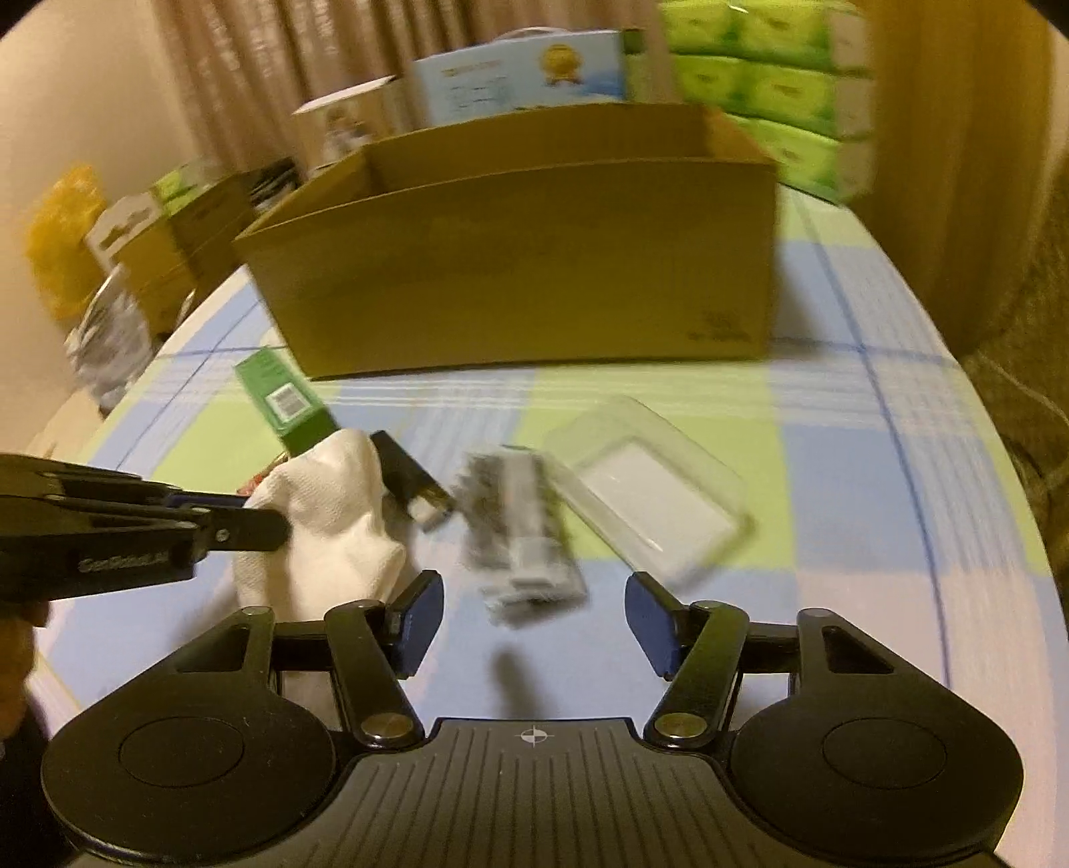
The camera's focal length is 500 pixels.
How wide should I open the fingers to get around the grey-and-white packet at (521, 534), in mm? Close to 45 mm.
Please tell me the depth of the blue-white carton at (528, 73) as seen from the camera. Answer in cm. The blue-white carton at (528, 73) sits about 46.2 cm away.
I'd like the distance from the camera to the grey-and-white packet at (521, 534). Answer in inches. 8.2 in from the camera.
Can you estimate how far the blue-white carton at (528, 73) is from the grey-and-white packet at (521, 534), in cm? About 55.2 cm, straight-line.
